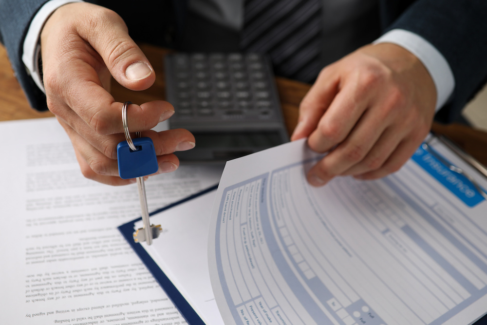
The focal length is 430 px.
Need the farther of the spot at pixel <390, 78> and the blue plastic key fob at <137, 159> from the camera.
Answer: I'd go with the spot at pixel <390, 78>.
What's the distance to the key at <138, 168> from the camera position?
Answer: Somewhere near 27.0cm.
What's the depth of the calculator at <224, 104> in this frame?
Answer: The camera is 45.8cm from the calculator at <224, 104>.
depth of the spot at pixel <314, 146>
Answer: 36.7cm from the camera.
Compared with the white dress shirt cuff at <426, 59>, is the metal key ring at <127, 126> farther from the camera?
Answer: no
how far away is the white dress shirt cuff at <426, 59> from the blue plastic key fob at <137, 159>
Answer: Just about 30.6cm.
